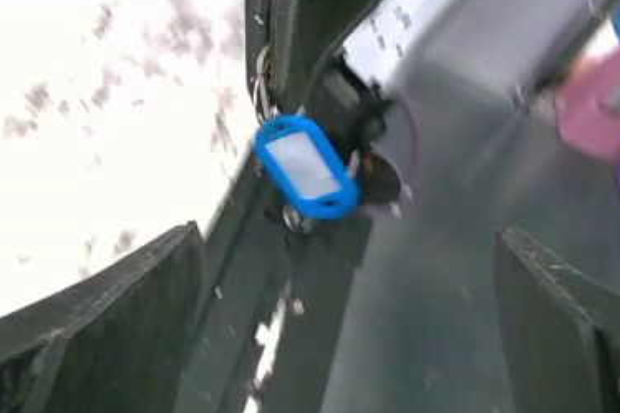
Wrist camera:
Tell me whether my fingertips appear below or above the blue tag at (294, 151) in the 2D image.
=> Below.
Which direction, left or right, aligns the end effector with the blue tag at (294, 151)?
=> Left.
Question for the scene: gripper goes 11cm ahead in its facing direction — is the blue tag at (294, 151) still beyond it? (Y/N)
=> N.
